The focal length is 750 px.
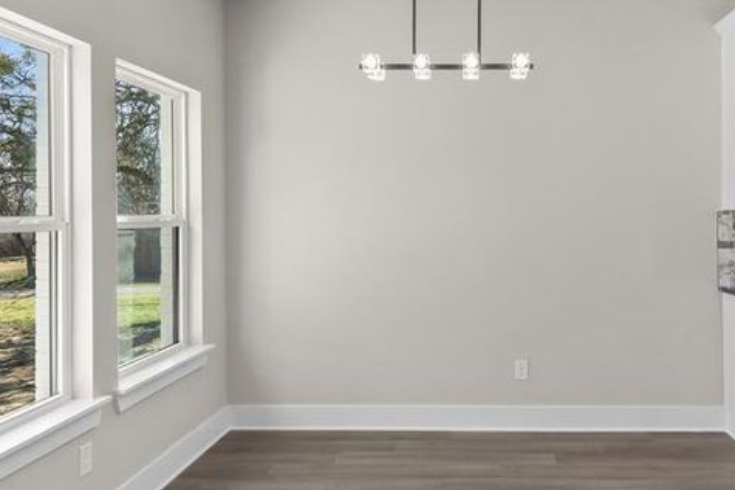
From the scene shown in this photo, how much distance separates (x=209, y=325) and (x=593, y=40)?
2.92 metres

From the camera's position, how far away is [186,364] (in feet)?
13.8

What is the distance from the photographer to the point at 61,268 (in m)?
3.21

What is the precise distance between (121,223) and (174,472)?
4.35 feet

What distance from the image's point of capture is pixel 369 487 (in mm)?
3763

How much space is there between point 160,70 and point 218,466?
210cm

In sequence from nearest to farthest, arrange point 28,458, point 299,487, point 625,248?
point 28,458 → point 299,487 → point 625,248

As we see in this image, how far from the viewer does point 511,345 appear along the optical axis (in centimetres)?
465

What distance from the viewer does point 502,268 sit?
4.64 m

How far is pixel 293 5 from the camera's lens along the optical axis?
4.77m

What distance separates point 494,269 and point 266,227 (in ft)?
4.78

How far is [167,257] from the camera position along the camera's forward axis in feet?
14.4

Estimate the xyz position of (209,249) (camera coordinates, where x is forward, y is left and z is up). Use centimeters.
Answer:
(465, 92, -2)

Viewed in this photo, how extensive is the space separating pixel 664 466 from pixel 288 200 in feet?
8.92

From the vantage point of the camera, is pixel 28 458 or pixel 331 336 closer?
pixel 28 458

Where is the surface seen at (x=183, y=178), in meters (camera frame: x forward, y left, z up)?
(4.52, 1.04, 0.39)

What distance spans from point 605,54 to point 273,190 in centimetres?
225

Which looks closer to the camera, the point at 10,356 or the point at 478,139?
the point at 10,356

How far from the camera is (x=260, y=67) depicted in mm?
4812

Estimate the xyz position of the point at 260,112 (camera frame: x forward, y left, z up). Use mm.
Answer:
(4824, 651, 839)

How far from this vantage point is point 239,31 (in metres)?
4.82

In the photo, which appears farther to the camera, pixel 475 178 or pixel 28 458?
pixel 475 178

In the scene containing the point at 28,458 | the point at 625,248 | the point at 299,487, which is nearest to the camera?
the point at 28,458
